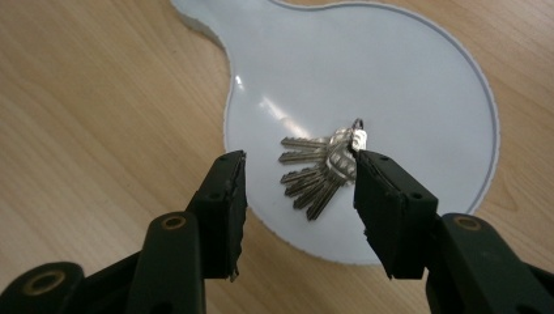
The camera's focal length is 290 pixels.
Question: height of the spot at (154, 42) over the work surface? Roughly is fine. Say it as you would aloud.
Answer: Zero centimetres.

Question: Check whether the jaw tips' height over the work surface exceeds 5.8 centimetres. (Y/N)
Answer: Y.

